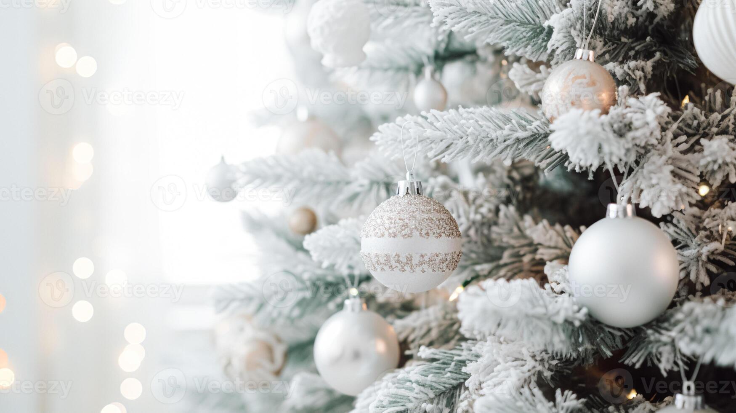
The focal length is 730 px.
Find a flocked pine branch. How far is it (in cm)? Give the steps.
Position in the image: (474, 136)
Edge pixels: (377, 132), (565, 157)
Size in the image = sqrt((565 - 377)^2 + (157 - 132)^2) = 190 px
True size ≈ 12.7 cm
Depth = focal length * true size / size in the image = 730 * 12.7 / 190 = 48.8 cm
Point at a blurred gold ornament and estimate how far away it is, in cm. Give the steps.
Position in the image: (578, 87)
Edge pixels: (542, 100), (612, 76)
Size in the image = sqrt((612 - 542)^2 + (100 - 76)^2) = 74 px
True size ≈ 4.6 cm
Depth = focal length * true size / size in the image = 730 * 4.6 / 74 = 45.4 cm
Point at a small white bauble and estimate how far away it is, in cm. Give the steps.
Position in the image: (624, 268)
Edge pixels: (609, 205), (636, 324)
Size in the image = sqrt((636 - 609)^2 + (324 - 205)^2) = 122 px
True size ≈ 7.2 cm
Depth = focal length * true size / size in the image = 730 * 7.2 / 122 = 43.1 cm
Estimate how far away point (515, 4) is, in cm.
49.8
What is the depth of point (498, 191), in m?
0.687
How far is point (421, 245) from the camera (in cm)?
50.4
